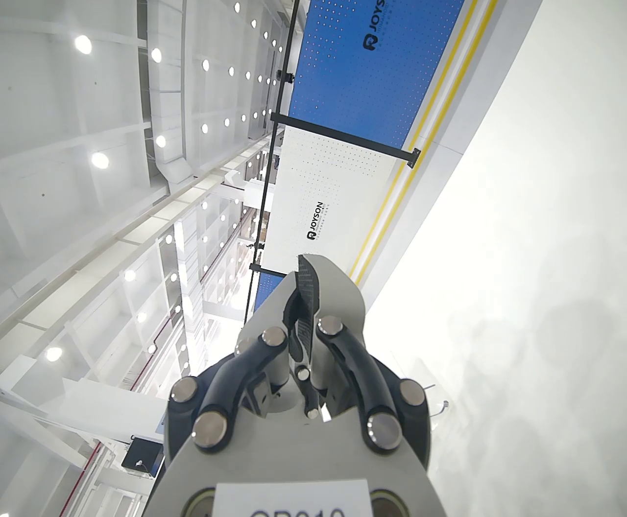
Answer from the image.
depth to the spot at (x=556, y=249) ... 18 cm
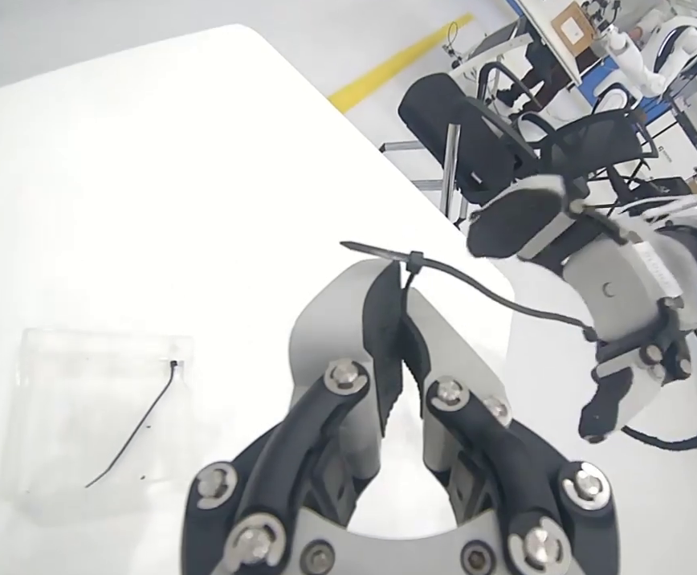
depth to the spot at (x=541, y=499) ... 6 cm
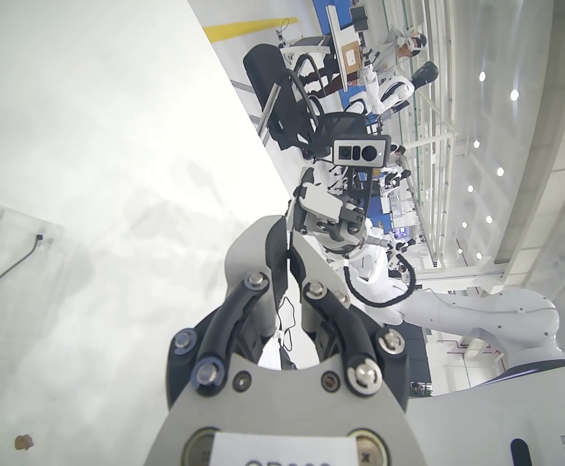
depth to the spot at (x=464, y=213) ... 519 cm
